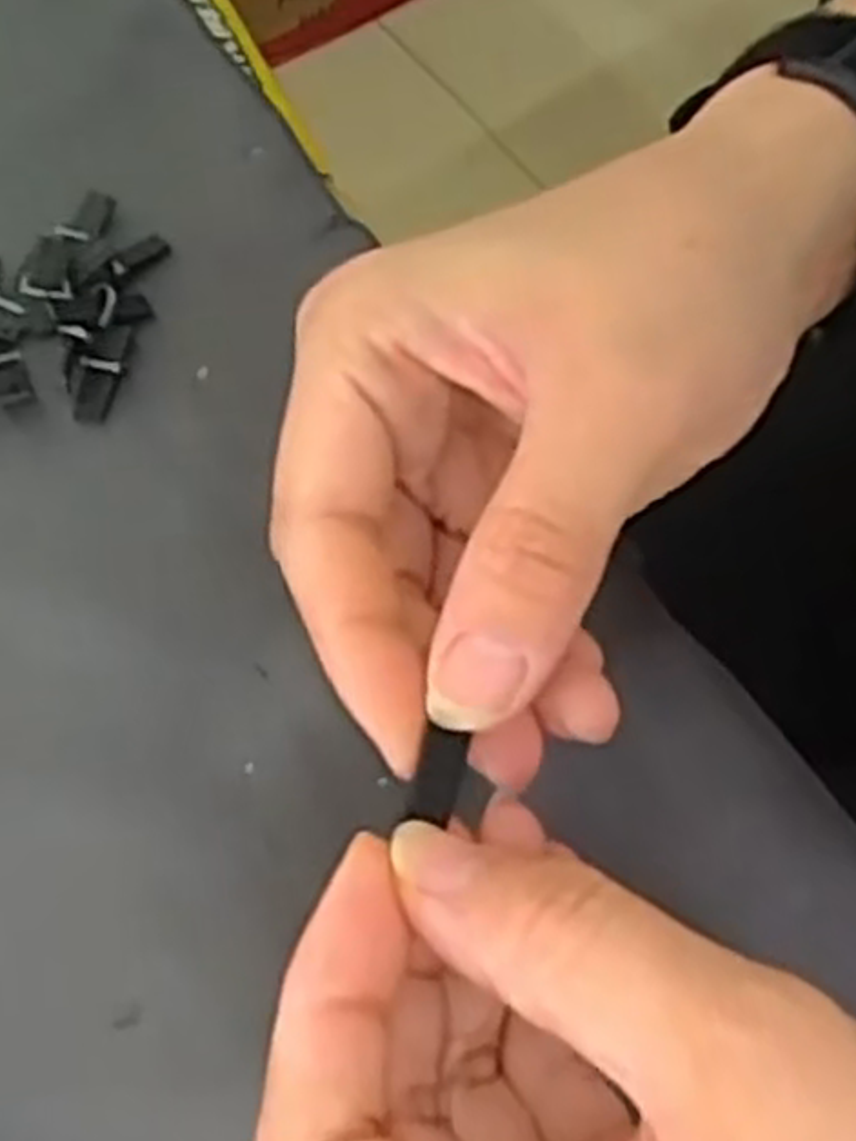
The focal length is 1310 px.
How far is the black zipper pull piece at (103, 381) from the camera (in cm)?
31.1
